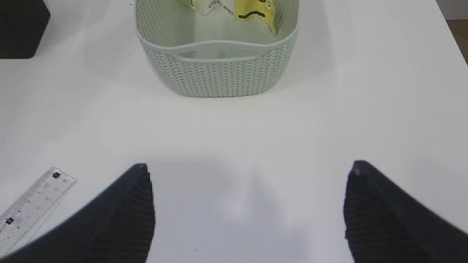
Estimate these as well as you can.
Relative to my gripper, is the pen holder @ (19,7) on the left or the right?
Left.
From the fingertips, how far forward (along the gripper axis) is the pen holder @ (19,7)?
317 millimeters.
